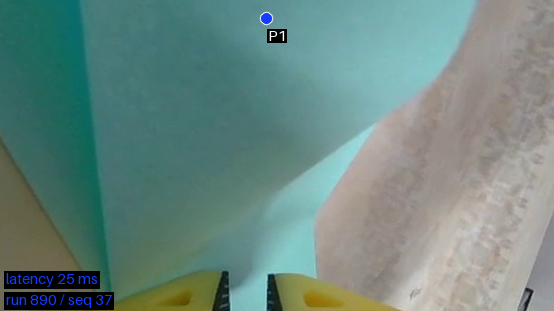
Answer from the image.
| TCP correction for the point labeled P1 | Right: 3mm; up: 47mm |
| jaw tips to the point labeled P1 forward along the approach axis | 11mm |
